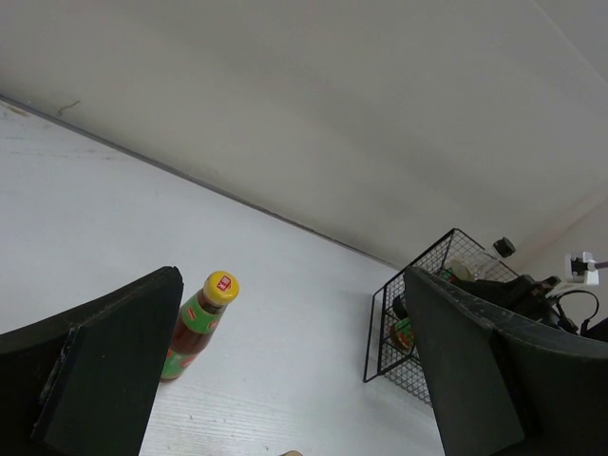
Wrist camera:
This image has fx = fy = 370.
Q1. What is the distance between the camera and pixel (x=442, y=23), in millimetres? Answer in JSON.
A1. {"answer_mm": 571}

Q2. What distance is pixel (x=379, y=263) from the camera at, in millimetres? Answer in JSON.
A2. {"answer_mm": 896}

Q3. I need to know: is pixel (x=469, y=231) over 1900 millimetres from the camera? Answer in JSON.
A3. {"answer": false}

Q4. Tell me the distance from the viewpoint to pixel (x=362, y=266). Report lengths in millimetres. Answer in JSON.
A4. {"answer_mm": 850}

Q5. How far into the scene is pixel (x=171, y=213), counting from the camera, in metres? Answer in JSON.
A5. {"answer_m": 0.624}

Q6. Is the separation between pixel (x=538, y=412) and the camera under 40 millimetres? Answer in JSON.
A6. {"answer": false}

